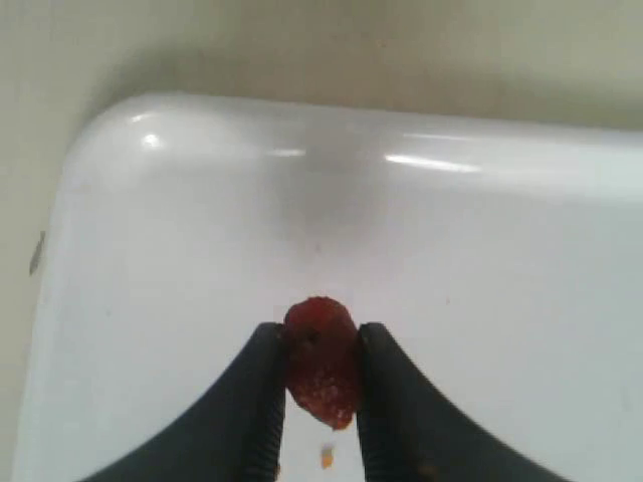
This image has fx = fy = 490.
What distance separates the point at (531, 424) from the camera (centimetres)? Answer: It's about 14.6 cm away.
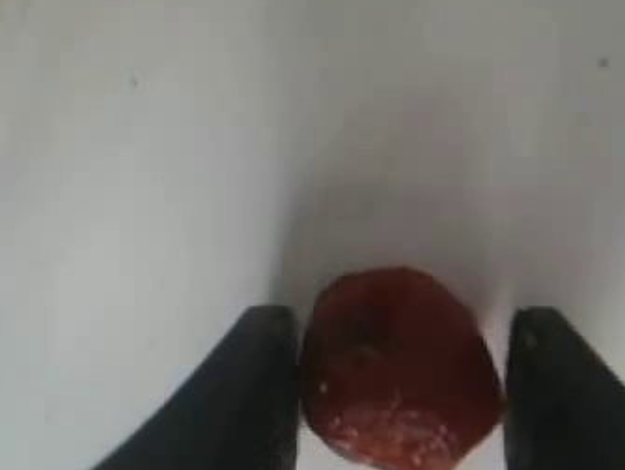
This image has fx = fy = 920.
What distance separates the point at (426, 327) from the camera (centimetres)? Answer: It's about 11.5 cm away.
